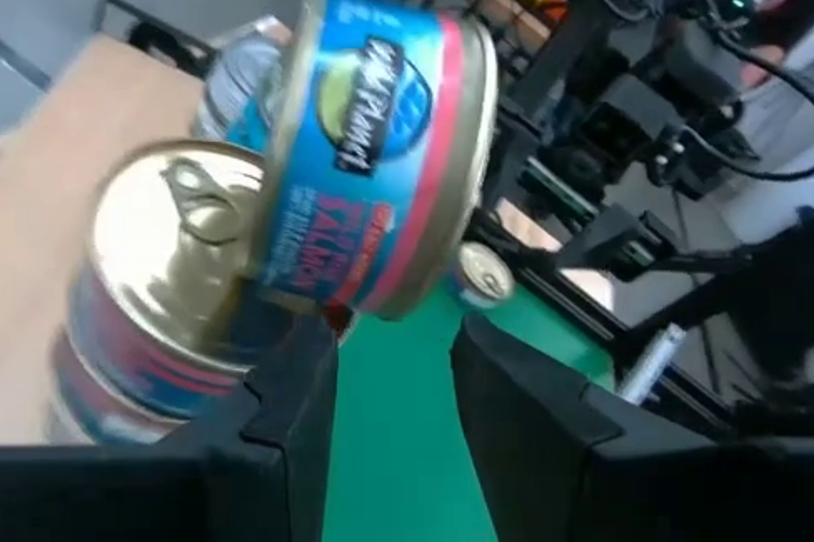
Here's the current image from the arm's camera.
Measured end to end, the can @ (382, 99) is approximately 7.1 centimetres.
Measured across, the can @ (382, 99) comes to 4.8 centimetres.
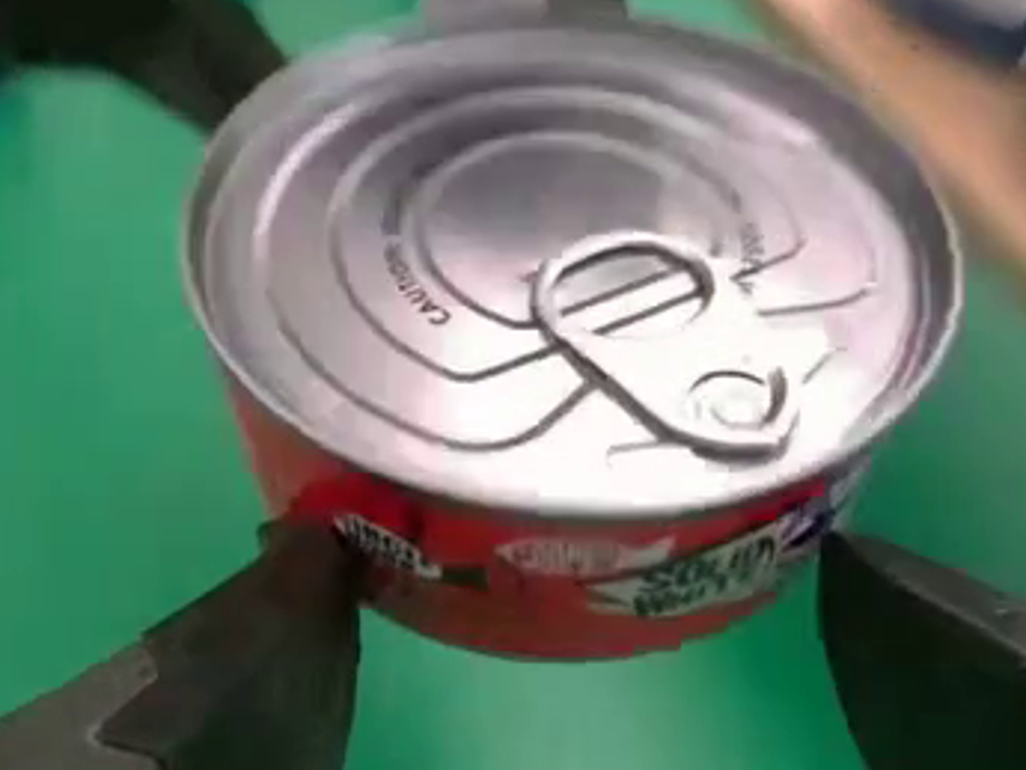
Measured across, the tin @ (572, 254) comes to 8.2 centimetres.
